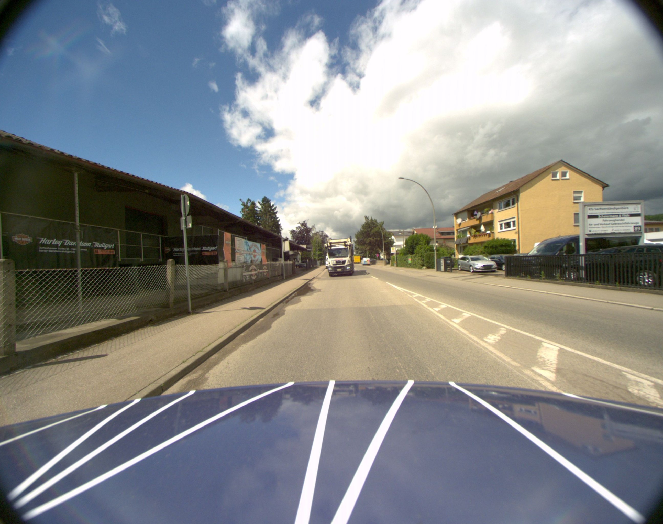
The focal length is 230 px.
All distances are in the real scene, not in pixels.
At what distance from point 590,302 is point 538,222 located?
85.8 ft

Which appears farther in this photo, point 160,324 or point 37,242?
point 37,242

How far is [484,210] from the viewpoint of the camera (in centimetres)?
3681

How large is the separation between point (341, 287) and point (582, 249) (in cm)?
1154

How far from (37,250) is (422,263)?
29.3 m

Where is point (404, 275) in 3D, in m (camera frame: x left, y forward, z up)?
(-6.94, 22.49, -1.01)

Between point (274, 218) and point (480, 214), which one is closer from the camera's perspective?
point (480, 214)

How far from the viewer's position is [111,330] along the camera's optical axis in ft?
15.4

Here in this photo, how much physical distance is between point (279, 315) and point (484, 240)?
36.4m

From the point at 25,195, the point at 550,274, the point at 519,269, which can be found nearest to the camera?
the point at 25,195

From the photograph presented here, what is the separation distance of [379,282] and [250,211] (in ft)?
206

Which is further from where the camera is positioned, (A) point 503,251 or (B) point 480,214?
(B) point 480,214

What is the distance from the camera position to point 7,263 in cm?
562

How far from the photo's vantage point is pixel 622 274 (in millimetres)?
8780

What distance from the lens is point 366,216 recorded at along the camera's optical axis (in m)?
61.1

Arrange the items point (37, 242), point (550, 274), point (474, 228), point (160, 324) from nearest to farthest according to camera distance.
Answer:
point (160, 324) → point (37, 242) → point (550, 274) → point (474, 228)

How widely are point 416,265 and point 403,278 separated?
534 inches

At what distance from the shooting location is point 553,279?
1140cm

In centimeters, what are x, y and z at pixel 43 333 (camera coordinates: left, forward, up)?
(600, 483, -143)

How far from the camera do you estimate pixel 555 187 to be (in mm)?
27719

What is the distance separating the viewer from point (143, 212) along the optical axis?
38.6ft

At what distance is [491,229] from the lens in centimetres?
3288

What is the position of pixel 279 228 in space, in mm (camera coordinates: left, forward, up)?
(16961, 74107, 11630)
